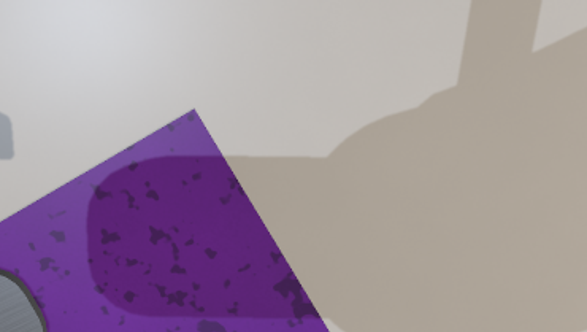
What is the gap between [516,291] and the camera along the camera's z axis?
0.26 meters

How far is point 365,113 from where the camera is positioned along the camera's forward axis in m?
0.24

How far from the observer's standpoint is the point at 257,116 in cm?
24.5

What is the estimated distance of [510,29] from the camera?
242 millimetres

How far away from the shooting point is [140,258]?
9.93 inches

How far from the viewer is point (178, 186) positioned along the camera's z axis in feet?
0.81

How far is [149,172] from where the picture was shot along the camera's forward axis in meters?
0.25

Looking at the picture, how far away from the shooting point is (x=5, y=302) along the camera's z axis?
0.820ft

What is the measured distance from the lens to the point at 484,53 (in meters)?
0.24
